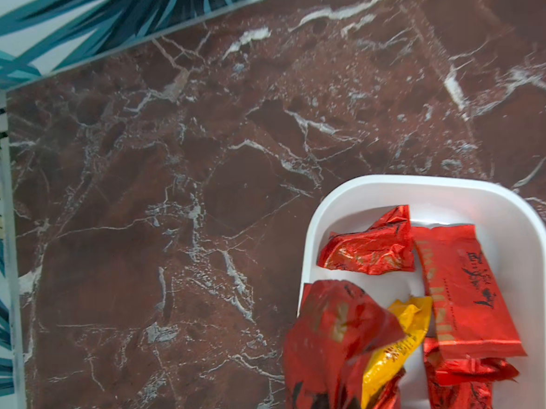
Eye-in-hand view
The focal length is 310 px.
The nearer to the camera, of the surface at (x=227, y=159) and the surface at (x=362, y=281), is the surface at (x=362, y=281).
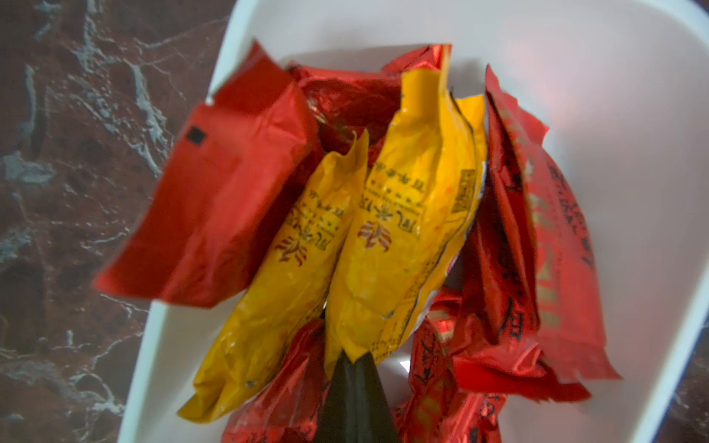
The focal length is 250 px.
The nearer to the camera, of the surface at (x=69, y=304) and the surface at (x=516, y=63), is the surface at (x=516, y=63).
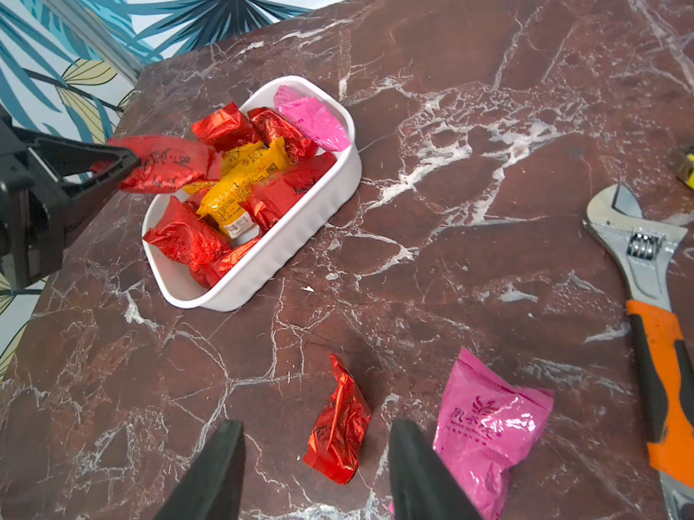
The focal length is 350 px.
The nearer to the camera, of the surface at (x=557, y=483) and the surface at (x=132, y=397), is the surface at (x=557, y=483).
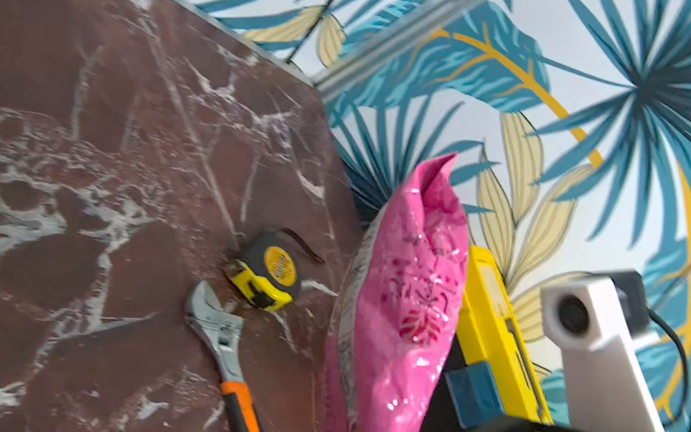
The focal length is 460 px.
The nearer to the camera, of the surface at (x=128, y=65) and the surface at (x=315, y=286), is the surface at (x=128, y=65).
